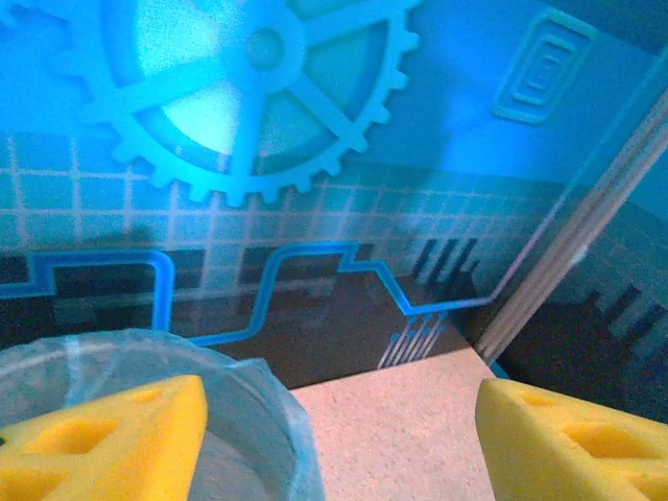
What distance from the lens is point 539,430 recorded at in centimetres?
6.6

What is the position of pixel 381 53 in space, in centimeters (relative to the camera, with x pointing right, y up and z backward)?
(4.3, 17.6, -36.2)

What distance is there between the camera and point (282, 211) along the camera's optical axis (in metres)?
0.43

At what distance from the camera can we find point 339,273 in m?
0.53

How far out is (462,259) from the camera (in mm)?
637

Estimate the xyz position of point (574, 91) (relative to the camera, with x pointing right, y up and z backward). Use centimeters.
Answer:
(29.8, 19.6, -49.8)

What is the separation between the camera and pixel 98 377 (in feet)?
0.94

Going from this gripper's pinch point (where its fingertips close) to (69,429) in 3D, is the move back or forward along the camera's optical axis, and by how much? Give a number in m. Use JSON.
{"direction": "back", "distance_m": 0.024}

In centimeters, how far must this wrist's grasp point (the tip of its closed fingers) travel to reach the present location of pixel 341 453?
56.5

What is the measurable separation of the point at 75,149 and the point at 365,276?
14.39 inches

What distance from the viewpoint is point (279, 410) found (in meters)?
0.28

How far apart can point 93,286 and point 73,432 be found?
0.36 meters

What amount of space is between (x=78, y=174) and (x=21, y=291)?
12.7cm

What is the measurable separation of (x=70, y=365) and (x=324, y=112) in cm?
28.8

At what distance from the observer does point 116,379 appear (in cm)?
28.7

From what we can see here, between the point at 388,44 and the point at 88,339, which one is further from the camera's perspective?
the point at 388,44

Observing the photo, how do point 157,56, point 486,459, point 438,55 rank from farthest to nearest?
point 438,55 → point 157,56 → point 486,459

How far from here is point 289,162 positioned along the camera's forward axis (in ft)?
1.29

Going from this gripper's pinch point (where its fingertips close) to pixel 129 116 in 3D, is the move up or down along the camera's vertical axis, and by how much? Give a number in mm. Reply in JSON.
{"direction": "up", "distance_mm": 135}

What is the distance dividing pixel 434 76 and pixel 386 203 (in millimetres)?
148

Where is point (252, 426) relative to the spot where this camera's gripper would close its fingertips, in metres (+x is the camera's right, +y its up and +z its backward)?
(-0.065, -0.104, -0.223)

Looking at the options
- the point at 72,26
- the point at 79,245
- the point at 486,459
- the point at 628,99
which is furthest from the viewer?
the point at 628,99

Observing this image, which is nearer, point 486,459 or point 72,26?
point 486,459

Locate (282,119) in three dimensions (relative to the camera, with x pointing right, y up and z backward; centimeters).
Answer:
(-4.6, 11.6, -36.1)

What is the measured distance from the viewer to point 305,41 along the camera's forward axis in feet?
1.07

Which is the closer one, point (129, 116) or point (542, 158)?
point (129, 116)

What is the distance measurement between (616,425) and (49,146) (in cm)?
35.6
